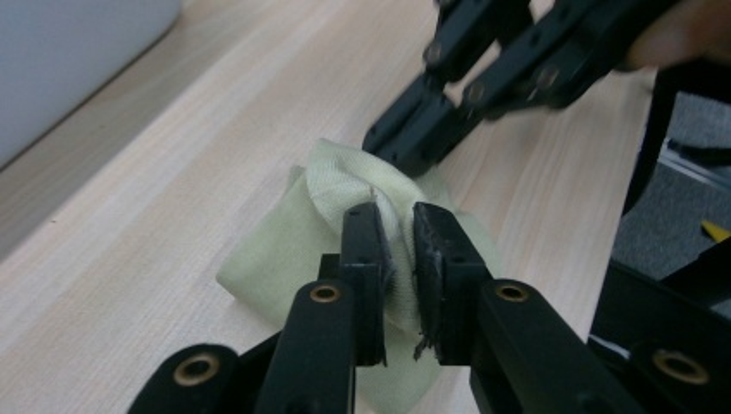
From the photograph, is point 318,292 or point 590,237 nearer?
point 318,292

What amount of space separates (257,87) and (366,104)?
57mm

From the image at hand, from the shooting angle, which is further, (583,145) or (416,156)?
(583,145)

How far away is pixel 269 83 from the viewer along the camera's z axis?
0.197m

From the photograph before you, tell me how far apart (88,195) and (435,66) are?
15.4 centimetres

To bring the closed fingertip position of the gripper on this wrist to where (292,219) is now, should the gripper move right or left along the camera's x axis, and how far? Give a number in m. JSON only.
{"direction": "left", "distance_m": 0.030}

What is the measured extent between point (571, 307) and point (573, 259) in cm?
2.3

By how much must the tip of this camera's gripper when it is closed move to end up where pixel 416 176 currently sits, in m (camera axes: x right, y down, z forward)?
(0.011, -0.020, 0.037)

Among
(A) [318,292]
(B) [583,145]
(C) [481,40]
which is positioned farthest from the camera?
(B) [583,145]

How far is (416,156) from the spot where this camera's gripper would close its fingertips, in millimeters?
41

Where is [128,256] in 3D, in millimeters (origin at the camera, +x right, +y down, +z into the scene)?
(-96, 20, 151)

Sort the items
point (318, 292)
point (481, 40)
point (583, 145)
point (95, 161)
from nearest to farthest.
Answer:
point (318, 292) < point (481, 40) < point (95, 161) < point (583, 145)

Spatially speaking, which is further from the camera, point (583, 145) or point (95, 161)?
point (583, 145)

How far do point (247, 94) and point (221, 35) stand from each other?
0.146ft

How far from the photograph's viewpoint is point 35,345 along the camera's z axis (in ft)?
0.440

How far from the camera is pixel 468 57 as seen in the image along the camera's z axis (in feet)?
0.476

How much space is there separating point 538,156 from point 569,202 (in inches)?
1.14

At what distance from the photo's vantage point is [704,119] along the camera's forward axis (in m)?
0.928

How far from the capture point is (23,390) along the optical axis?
0.128 metres

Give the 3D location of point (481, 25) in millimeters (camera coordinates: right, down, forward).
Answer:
(42, -66, 135)

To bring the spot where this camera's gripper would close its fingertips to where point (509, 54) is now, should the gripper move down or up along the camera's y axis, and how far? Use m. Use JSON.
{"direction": "up", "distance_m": 0.058}

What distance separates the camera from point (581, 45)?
0.110 m

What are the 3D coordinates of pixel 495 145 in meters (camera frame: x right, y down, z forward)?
(0.068, -0.032, 0.197)

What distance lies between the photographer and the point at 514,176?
19.0 cm

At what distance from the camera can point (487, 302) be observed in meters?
0.062

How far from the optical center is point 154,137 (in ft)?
0.575

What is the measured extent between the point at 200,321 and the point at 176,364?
0.099 metres
